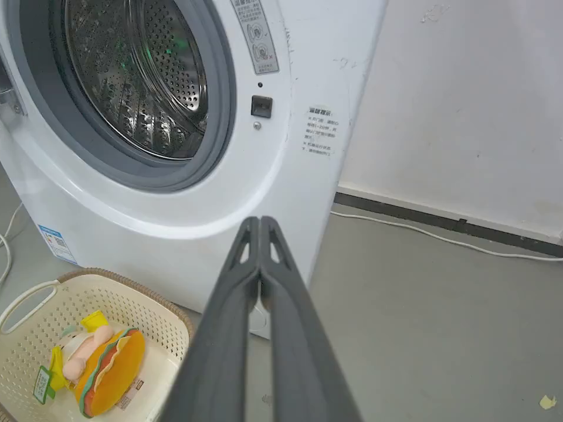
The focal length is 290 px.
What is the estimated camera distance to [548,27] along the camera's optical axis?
1.941 feet

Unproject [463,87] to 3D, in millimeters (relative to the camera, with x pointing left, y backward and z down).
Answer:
(-421, -696, -288)

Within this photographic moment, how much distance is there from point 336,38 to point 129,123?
41.3 cm

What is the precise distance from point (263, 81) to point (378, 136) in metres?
0.602

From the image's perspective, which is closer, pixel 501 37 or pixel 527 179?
pixel 501 37

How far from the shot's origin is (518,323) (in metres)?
0.698

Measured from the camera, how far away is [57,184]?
0.467m

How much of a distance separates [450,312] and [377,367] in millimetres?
243

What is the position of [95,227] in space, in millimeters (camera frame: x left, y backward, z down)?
(352, -510, 32)

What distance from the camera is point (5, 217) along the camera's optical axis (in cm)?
77.5

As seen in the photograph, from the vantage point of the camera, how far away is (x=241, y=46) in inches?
10.87

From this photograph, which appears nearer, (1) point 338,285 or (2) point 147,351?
(2) point 147,351

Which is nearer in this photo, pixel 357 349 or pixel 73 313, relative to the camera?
pixel 73 313

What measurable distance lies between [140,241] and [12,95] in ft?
0.991

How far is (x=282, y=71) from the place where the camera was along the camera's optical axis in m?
0.279

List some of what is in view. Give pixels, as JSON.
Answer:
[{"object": "looping white cable", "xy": [9, 259]}]

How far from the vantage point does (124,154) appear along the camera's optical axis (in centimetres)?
47.7

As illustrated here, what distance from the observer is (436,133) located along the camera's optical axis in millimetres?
770
